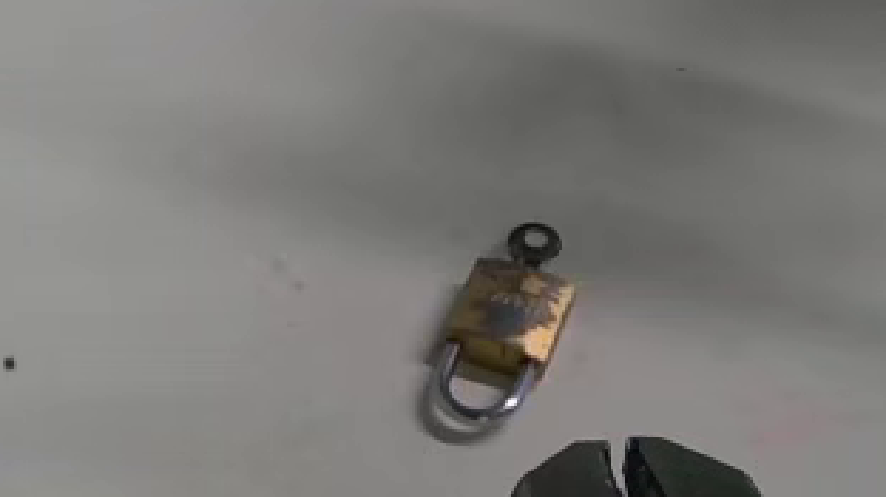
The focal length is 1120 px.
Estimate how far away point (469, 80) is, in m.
0.283
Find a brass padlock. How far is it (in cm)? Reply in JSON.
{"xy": [504, 322], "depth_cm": 22.8}
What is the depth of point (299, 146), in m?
0.264
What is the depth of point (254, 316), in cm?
23.2
